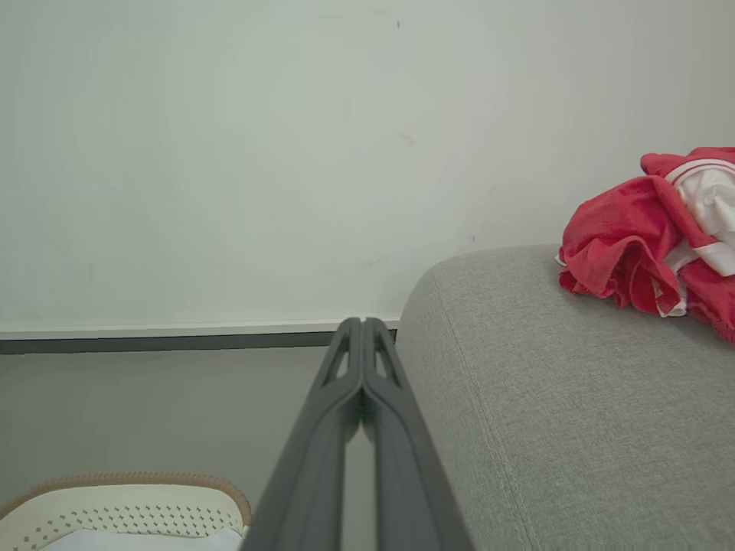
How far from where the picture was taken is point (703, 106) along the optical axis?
614 mm

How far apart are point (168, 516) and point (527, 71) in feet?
2.621

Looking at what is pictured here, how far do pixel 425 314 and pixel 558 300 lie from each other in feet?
0.452

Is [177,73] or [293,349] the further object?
[293,349]

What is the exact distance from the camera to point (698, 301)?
271 millimetres

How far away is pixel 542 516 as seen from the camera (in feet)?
0.655

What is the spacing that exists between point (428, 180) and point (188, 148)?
0.409 metres

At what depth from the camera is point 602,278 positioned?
0.292m

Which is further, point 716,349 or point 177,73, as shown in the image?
point 177,73

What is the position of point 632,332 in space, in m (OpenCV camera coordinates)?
(0.207, 0.044, 0.287)

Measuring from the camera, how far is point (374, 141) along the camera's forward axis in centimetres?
64.0

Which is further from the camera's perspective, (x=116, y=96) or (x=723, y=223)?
(x=116, y=96)

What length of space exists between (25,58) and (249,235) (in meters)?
0.424

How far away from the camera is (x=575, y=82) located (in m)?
0.600

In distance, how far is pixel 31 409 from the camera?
0.683m

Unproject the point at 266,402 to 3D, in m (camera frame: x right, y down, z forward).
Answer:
(-0.195, 0.243, 0.700)

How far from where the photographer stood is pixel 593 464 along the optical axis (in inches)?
8.29
